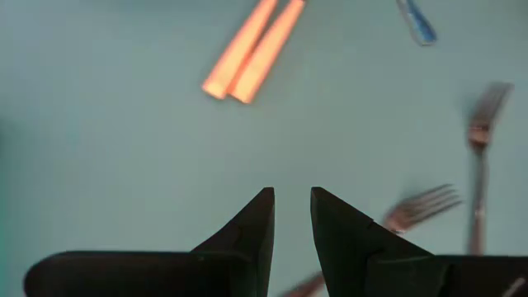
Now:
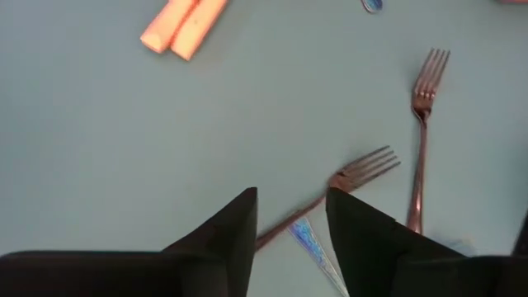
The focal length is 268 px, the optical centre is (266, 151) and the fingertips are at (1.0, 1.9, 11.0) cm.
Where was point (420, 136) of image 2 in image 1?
[478, 170]
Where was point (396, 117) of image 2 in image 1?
[452, 151]
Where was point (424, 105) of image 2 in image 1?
[480, 138]
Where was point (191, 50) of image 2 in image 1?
[251, 93]
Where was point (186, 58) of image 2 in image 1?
[245, 102]
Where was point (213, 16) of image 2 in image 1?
[269, 61]
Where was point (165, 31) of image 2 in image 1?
[224, 80]
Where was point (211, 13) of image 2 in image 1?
[267, 59]
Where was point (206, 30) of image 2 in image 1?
[264, 74]
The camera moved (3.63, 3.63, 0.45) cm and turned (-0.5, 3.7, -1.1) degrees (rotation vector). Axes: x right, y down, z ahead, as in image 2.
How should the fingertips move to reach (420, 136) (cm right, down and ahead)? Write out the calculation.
Match in image 1: (478, 170)
Lens distortion: small
Without the rotation = (478, 170) rotated by (0.5, -3.7, 1.1) degrees = (451, 171)
Parallax in y = 171 - 136 = 35 px
Pixels from centre = 171 - 151 = 20 px
Depth = (focal length * move down - pixels from centre * move ahead) / parallax = (268 * 3.63 - 20 * 0.45) / 35 = (972.84 - 9) / 35 = 963.84 / 35 = 27.5 cm
Right of the camera: about 16.0 cm
Down from the camera: about -1.5 cm
Offset = (right, down, depth) - fingertips = (16.0, -1.5, 27.5) - (1.0, 1.9, 11.0) = (15.0, -3.4, 16.5) cm
Between the fingers? no
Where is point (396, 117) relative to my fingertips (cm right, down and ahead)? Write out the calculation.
Match in image 1: (452, 151)
Lens distortion: small
Without the rotation = (452, 151) rotated by (0.5, -3.7, 1.1) degrees = (427, 152)
Parallax in y = 152 - 117 = 35 px
Pixels from centre = 152 - 151 = 1 px
Depth = (focal length * move down - pixels from centre * move ahead) / parallax = (268 * 3.63 - 1 * 0.45) / 35 = (972.84 - 0.45) / 35 = 972.39 / 35 = 27.8 cm
Right of the camera = (x - centre x) * depth / focal length = (396 - 266) * 27.8 / 268 = 13.5 cm
Down from the camera = (y - centre y) * depth / focal length = (117 - 151) * 27.8 / 268 = -3.5 cm
Offset = (right, down, depth) - fingertips = (13.5, -3.5, 27.8) - (1.0, 1.9, 11.0) = (12.5, -5.4, 16.8) cm
Between the fingers? no
